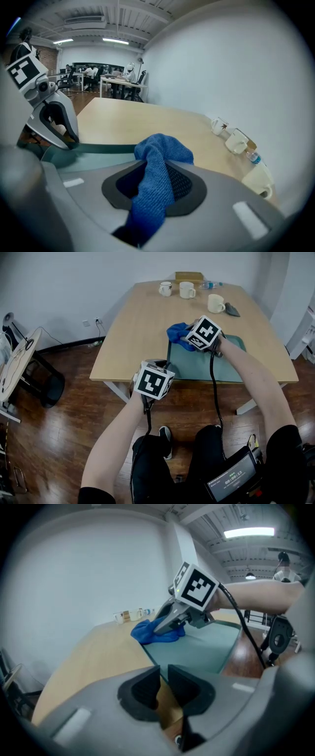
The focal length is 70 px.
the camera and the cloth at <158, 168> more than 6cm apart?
yes

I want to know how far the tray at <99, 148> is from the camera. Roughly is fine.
11cm

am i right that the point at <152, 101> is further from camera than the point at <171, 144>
yes

